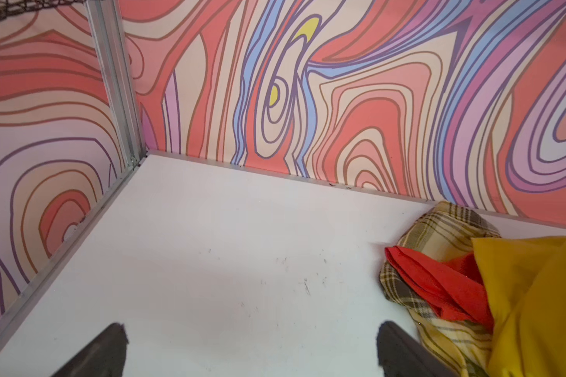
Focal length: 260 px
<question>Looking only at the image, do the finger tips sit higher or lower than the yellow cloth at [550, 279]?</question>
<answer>lower</answer>
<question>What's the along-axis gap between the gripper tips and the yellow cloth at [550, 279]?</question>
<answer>roughly 4.4 inches</answer>
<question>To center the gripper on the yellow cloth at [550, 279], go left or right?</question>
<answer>right</answer>
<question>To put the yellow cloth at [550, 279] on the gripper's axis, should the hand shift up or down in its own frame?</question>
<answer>down</answer>
